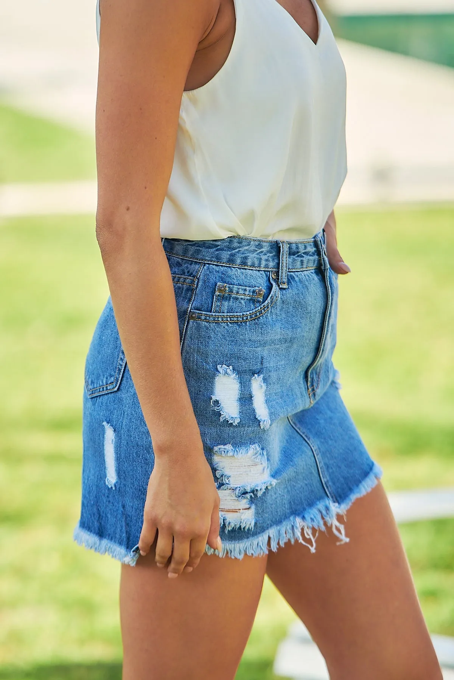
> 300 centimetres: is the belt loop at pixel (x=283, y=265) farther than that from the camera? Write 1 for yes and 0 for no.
0
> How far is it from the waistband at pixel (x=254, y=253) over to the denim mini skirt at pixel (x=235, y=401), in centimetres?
About 17.8 centimetres apart.
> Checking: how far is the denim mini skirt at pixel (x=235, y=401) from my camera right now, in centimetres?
I'd estimate 144.0 centimetres.
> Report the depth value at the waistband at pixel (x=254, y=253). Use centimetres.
I'd say 145.3 centimetres.
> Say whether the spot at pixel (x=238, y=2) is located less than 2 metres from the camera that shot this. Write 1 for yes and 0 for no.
1
